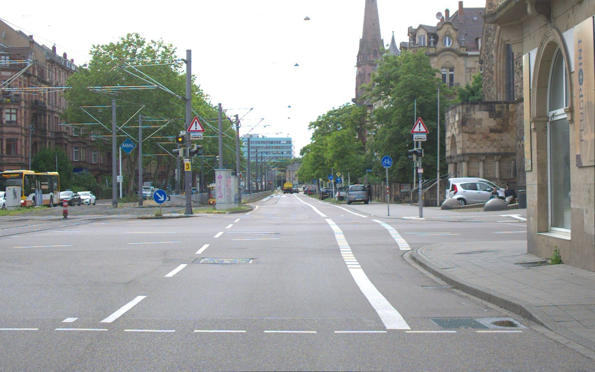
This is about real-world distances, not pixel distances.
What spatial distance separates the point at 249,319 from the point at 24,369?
3864mm

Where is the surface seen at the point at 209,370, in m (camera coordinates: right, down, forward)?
(-0.68, 1.48, 8.43)

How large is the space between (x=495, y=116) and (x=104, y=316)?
199 ft

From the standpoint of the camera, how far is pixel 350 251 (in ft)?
78.8

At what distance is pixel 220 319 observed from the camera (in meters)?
11.9

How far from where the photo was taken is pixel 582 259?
672 inches

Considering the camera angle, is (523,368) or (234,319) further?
(234,319)

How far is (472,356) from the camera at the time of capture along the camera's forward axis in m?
9.36

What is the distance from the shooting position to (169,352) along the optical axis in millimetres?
9404

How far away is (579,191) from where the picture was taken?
17027 mm

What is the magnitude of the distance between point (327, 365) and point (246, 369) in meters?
0.71

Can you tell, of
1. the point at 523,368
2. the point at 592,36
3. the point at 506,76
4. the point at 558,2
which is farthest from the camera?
the point at 506,76

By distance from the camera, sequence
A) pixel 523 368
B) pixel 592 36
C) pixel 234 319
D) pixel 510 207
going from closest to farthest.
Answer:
pixel 523 368
pixel 234 319
pixel 592 36
pixel 510 207

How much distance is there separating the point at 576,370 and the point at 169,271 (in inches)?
419

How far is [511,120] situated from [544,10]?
53.2m

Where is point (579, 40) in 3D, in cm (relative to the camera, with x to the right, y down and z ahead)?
(456, -227, 1710)

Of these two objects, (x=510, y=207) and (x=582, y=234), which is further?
(x=510, y=207)

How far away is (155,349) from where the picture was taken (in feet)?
31.4

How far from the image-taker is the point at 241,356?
360 inches

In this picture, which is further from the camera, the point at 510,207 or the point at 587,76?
the point at 510,207

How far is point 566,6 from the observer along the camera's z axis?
58.5 feet

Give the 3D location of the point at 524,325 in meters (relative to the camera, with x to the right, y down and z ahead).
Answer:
(2.44, 1.51, 11.30)

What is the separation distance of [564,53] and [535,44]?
151 cm
